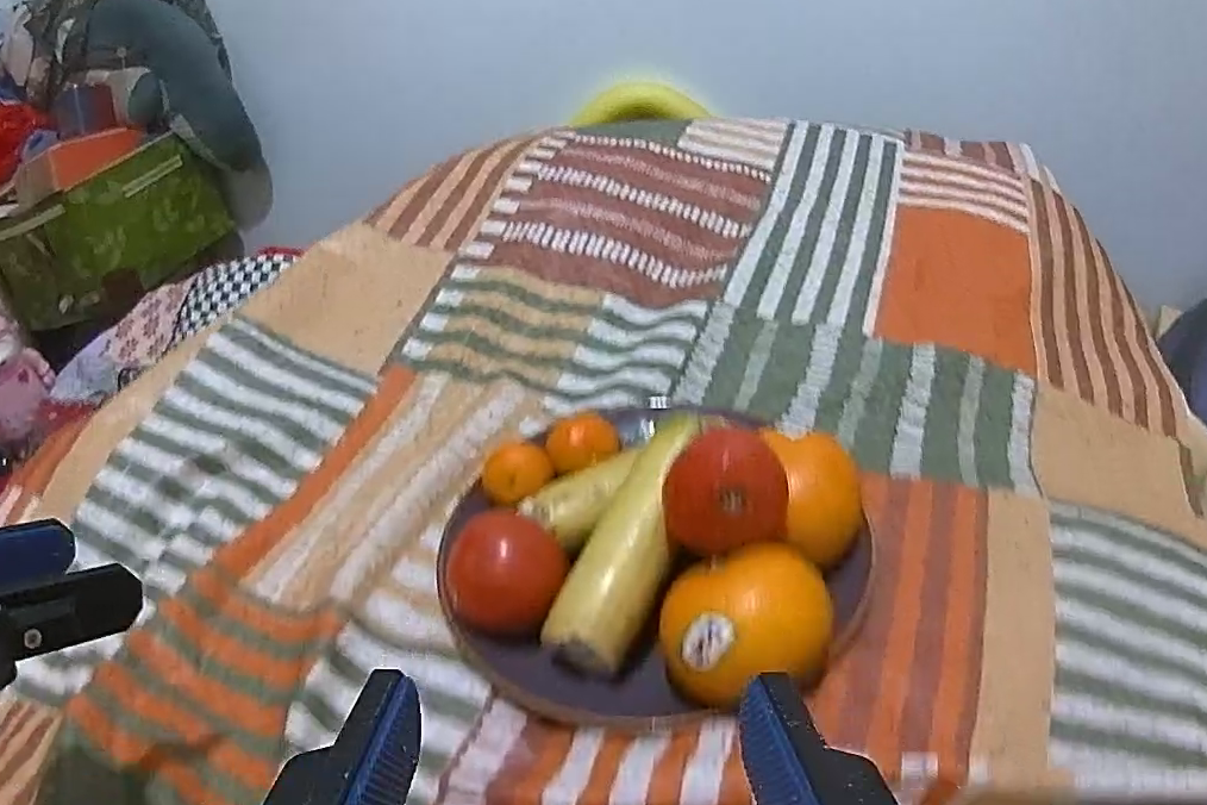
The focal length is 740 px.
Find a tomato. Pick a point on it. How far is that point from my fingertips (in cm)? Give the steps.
Where the fingertips would meet: at (581, 714), depth ~ 12.9 cm
Tomato: at (507, 568), depth ~ 28.5 cm
Ahead = object depth - fingertip depth = 28.5 - 12.9 = 15.6 cm
Right of the fingertips ~ -2.7 cm
Down from the fingertips ~ -1.4 cm
Total distance = sqrt(ahead**2 + right**2 + down**2) = sqrt(15.6**2 + (-2.7)**2 + (-1.4)**2) = 15.9 cm
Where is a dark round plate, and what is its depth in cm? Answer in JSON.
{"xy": [639, 703], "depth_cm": 26.9}
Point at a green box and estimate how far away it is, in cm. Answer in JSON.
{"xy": [76, 257], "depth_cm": 115.8}
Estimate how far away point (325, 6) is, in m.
1.15
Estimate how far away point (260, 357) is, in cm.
45.2
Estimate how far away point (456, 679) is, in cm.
29.1
